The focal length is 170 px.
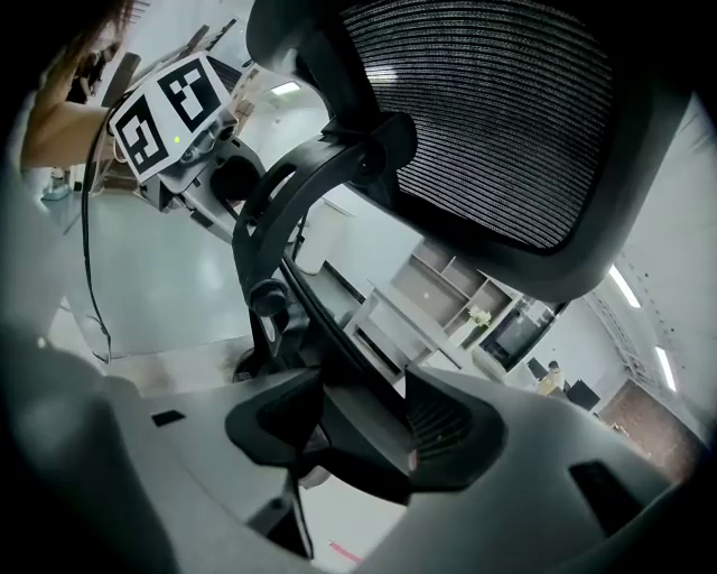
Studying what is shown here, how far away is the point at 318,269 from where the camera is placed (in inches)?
70.98

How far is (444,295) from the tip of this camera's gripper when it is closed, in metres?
1.443

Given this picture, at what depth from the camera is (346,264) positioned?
1833 millimetres

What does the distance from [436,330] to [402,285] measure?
1.688ft

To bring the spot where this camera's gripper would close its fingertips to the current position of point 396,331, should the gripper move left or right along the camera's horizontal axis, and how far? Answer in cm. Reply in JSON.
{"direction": "right", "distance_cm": 32.8}

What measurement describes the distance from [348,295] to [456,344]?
1175 mm

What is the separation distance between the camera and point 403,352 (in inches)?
57.22

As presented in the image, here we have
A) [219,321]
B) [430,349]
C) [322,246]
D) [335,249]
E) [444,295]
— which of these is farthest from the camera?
[335,249]

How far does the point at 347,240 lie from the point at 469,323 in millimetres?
1401

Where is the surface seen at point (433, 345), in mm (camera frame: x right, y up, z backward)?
(478, -396, -1045)

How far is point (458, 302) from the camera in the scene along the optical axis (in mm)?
1285

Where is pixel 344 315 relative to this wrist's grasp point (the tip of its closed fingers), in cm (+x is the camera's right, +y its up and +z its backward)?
(-14.9, -22.3, -146.9)

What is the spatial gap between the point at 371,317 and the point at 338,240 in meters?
0.933

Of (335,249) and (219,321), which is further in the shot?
(335,249)

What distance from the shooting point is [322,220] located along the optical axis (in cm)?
151.3

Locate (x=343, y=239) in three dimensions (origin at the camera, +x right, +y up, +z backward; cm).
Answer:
(-19.7, 52.2, -183.8)

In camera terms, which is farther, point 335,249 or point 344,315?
point 335,249

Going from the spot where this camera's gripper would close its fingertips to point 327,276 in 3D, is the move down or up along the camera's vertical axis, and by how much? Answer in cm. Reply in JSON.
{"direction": "up", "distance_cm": 16.8}

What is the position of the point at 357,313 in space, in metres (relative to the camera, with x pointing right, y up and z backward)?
(-0.026, -0.220, -1.364)

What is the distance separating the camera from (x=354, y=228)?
174.6 cm

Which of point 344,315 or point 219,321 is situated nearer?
point 219,321

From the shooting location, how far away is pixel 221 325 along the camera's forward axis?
29.29 inches

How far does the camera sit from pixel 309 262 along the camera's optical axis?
5.487 feet

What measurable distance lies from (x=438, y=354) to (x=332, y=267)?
1463 millimetres

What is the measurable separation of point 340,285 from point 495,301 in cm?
153.9

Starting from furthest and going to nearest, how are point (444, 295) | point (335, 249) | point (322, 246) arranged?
point (335, 249), point (322, 246), point (444, 295)

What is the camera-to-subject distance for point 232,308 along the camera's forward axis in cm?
86.2
